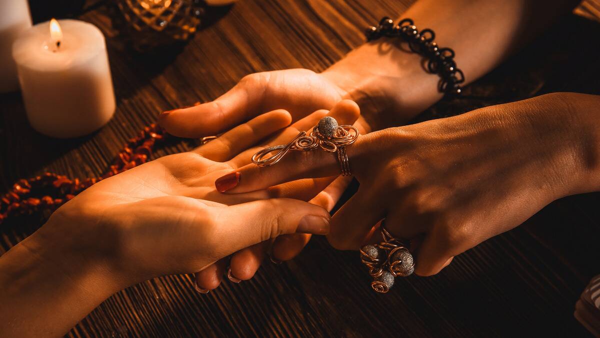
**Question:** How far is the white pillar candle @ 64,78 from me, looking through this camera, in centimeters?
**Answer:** Its depth is about 43.8 cm.

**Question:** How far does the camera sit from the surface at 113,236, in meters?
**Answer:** I'd estimate 0.367 m.

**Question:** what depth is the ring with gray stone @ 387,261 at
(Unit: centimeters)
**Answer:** It's roughly 38.5 cm from the lens.

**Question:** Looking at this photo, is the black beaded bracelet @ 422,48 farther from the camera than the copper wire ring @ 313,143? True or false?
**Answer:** true

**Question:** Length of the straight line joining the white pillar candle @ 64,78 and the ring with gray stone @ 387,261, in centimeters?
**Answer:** Close to 21.8 cm.

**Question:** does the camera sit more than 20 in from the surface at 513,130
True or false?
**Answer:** false

